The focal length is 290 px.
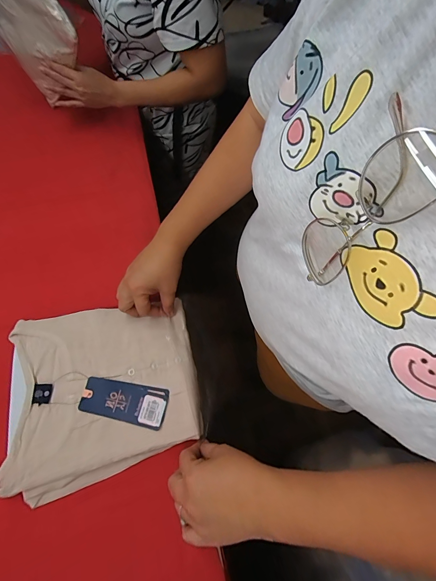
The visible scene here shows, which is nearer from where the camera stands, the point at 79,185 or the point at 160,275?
the point at 160,275

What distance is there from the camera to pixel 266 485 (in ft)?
1.156

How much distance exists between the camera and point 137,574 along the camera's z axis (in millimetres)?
422

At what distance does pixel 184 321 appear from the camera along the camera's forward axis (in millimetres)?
519

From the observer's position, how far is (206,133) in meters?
0.824

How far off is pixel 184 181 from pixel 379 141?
95.9cm

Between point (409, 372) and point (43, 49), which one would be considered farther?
point (43, 49)

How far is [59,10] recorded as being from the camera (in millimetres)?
433

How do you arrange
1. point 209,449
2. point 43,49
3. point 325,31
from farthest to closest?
point 43,49, point 209,449, point 325,31

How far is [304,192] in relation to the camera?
210 mm

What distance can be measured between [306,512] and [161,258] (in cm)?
33.6

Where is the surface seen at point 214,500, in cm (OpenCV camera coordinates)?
(-0.5, 21.8, 35.4)

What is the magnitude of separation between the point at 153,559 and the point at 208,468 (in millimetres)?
159

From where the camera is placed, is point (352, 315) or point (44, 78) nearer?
point (352, 315)

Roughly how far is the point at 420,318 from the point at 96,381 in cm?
42.1

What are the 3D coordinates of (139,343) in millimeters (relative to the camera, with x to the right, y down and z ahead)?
(-127, 77, 483)

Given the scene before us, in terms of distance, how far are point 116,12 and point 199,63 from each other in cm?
18.6

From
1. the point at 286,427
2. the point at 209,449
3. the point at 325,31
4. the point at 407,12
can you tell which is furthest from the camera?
the point at 286,427

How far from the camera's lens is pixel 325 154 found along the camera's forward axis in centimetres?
18.6

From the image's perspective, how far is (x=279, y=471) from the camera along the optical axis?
362mm

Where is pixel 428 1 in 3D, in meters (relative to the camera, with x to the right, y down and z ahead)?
(0.107, -0.147, 0.125)

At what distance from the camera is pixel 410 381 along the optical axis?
0.624ft
